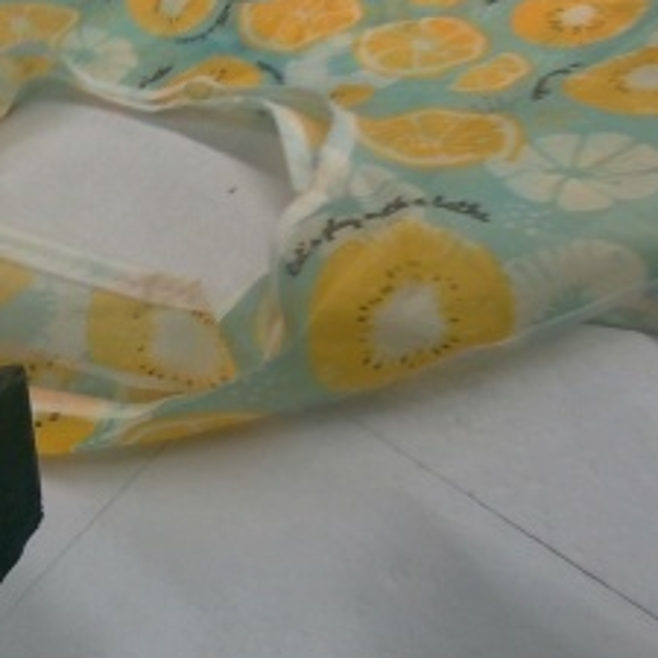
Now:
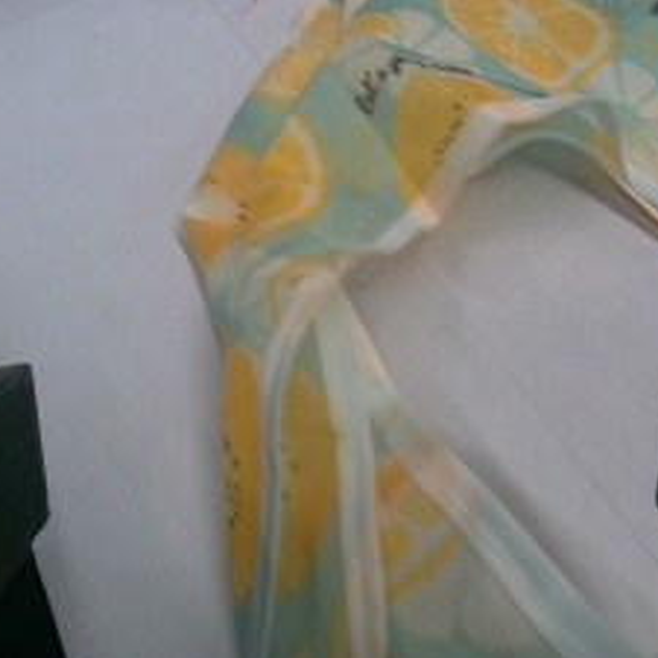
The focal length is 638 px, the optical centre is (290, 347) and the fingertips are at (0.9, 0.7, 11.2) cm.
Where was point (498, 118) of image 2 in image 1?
out of view
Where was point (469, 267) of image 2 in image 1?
[2, 163]
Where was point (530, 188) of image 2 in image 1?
[42, 111]
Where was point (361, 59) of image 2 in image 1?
out of view
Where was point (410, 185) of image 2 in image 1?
out of view
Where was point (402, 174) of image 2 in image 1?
out of view
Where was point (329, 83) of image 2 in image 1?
out of view
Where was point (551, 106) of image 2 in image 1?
[1, 50]
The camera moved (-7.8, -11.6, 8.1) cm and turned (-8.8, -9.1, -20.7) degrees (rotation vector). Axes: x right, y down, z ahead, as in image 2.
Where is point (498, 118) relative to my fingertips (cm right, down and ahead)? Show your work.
Same point in image 1: out of view, so can't triangulate
Estimated depth ≈ 13.7 cm
Right of the camera = (x - centre x) · depth / focal length = (498 - 290) · 13.7 / 638 = 4.5 cm
Down from the camera = (y - centre y) · depth / focal length = (118 - 347) · 13.7 / 638 = -4.9 cm
Offset = (right, down, depth) - fingertips = (4.5, -4.9, 13.7) - (0.9, 0.7, 11.2) = (3.6, -5.6, 2.5) cm
Between the fingers? no
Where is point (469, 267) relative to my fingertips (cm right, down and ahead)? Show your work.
Same point in image 1: (2, 163)
Lens distortion: small
Corrected for the turn = (2, 163) rotated by (8.8, 9.1, 20.7) degrees = (201, -11)
Parallax in y = -11 - 267 = -278 px
Pixels from centre = -11 - 347 = -358 px
Depth = (focal length · move down - pixels from centre · move ahead) / parallax = (638 · (-11.6) - (-358) · 8.1) / (-278) = (-7400.8 - (-2899.8)) / (-278) = -4501 / (-278) = 16.2 cm
Right of the camera = (x - centre x) · depth / focal length = (469 - 290) · 16.2 / 638 = 4.5 cm
Down from the camera = (y - centre y) · depth / focal length = (267 - 347) · 16.2 / 638 = -2.0 cm
Offset = (right, down, depth) - fingertips = (4.5, -2.0, 16.2) - (0.9, 0.7, 11.2) = (3.6, -2.7, 5.0) cm
Between the fingers? no
